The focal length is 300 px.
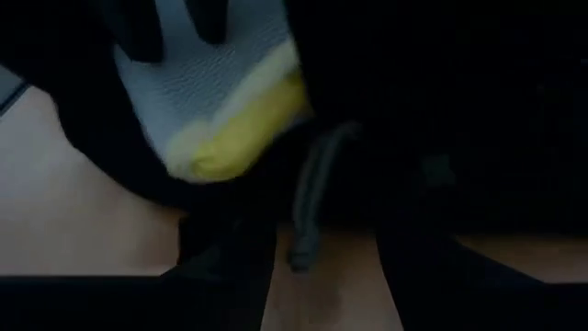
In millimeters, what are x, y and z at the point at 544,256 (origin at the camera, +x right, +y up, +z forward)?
(93, -34, 111)

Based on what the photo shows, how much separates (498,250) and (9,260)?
0.784ft

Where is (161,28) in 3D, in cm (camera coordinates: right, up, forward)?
(-5.0, 5.1, 10.9)

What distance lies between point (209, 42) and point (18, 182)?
7.84 inches

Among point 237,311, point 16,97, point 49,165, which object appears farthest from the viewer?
point 16,97

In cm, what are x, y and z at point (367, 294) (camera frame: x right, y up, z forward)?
(2.8, -4.9, 11.6)

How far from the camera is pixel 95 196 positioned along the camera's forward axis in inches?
7.05

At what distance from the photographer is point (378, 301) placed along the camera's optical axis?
0.113m

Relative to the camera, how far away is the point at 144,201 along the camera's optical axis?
168mm

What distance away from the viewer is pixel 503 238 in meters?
0.117

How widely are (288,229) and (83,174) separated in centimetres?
15.0

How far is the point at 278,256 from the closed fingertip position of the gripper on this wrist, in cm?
3.6

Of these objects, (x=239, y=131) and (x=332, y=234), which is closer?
(x=239, y=131)

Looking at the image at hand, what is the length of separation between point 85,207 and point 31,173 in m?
0.071

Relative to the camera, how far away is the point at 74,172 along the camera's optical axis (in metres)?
0.198

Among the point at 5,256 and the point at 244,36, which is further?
the point at 5,256

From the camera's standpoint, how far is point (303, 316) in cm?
11.5

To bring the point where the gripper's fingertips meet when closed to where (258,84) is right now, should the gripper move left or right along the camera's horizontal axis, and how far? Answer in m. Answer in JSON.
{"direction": "left", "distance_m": 0.020}

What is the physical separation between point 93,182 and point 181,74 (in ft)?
0.449

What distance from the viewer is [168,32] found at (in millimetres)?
111

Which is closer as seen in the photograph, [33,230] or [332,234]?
[332,234]

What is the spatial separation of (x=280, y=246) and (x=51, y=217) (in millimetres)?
144

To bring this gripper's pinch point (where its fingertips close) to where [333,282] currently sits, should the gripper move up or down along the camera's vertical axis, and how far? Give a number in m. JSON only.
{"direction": "down", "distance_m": 0.028}

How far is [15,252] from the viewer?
16.3 cm

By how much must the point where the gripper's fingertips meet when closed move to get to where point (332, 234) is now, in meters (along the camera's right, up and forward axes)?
(0.006, -0.012, 0.025)

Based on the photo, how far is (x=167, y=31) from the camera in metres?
0.111

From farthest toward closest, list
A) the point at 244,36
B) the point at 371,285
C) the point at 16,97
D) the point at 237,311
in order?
the point at 16,97 > the point at 371,285 > the point at 244,36 > the point at 237,311
